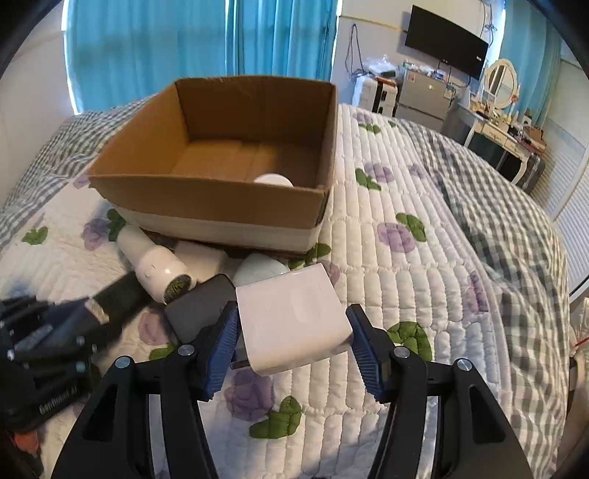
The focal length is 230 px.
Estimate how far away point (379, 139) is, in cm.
34.3
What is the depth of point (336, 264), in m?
0.210
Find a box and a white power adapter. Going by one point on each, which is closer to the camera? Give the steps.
Box: at (221, 199), depth ≈ 14.9 cm
White power adapter: at (294, 316), depth ≈ 10.3 cm
Compare the depths: 10.3 < 14.9
Answer: white power adapter
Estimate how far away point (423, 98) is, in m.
1.162
